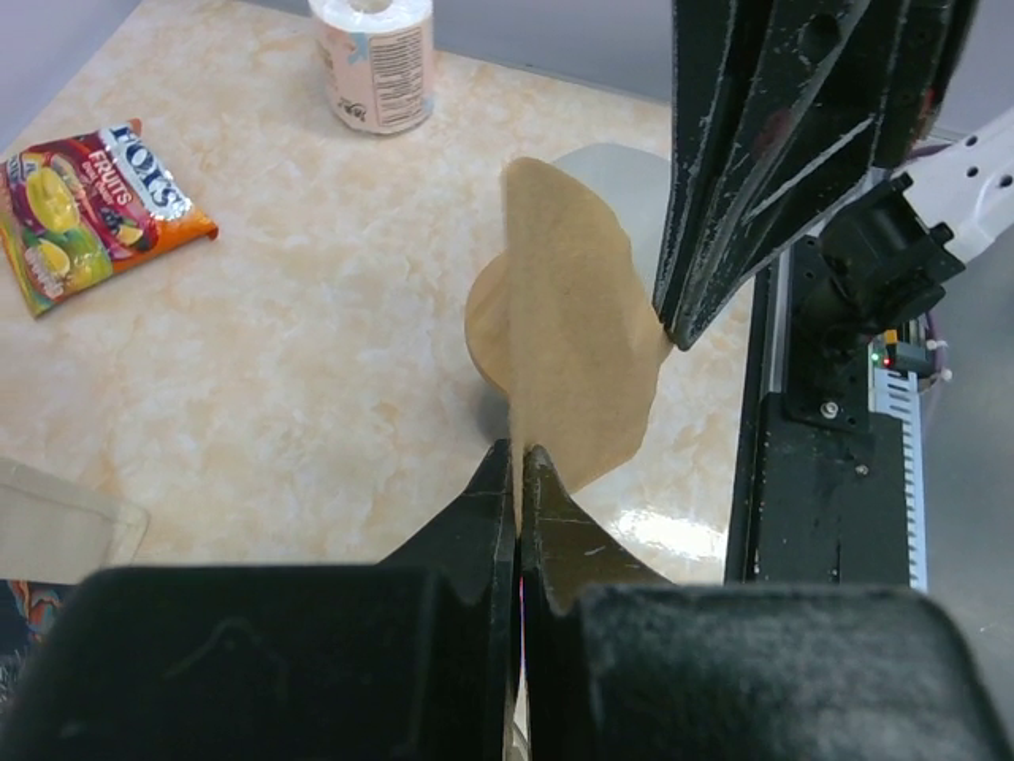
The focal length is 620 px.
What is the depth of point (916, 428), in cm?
51.1
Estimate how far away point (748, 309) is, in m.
0.559
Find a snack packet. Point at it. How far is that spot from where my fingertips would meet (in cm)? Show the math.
Where the fingertips would meet: at (519, 461), depth ≈ 14.9 cm
Snack packet: at (92, 206), depth ≈ 49.4 cm
Ahead = object depth - fingertip depth = 49.4 - 14.9 = 34.5 cm
Right of the fingertips ≈ -34.2 cm
Down from the fingertips ≈ -16.0 cm
Straight-line distance = √(ahead² + right² + down²) = √(34.5² + (-34.2)² + (-16.0)²) = 51.1 cm
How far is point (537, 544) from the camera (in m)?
0.086
